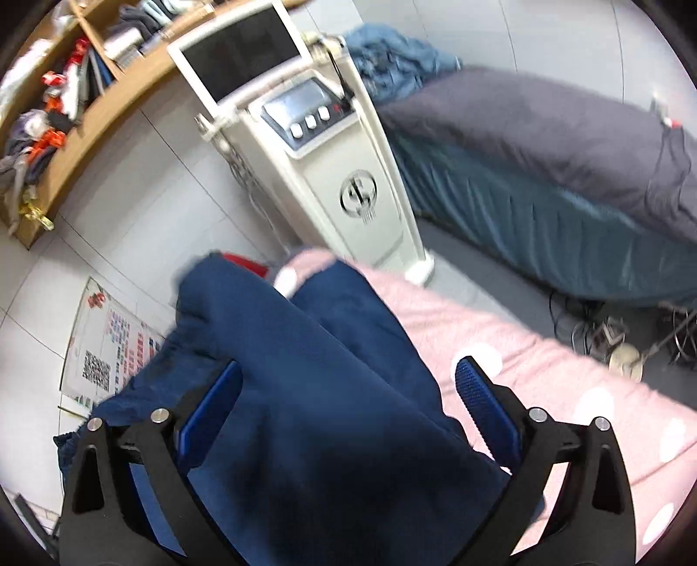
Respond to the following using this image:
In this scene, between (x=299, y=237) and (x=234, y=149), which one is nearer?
(x=234, y=149)

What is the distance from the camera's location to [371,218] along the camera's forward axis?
867 mm

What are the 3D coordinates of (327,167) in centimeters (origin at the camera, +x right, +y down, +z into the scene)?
(-5.3, -30.9, 67.3)

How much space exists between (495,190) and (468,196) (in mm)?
157

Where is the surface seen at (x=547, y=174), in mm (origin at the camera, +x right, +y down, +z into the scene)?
(565, -304, 549)

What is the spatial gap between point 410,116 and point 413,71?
33.5 centimetres

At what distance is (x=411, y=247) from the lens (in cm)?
108.3

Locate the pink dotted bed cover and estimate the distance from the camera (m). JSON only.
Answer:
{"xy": [544, 361], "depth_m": 0.272}

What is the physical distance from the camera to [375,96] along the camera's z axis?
0.966 metres

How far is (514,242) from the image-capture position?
0.875m

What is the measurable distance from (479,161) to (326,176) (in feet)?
1.731

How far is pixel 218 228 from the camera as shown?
1104mm

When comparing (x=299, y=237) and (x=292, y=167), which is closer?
(x=292, y=167)

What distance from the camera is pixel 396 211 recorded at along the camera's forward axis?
3.018ft

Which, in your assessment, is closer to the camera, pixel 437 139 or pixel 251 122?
pixel 251 122

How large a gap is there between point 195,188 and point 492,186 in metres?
1.157

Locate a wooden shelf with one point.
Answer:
[86,148]

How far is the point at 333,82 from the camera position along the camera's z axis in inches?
23.00

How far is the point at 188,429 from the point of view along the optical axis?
0.062 meters
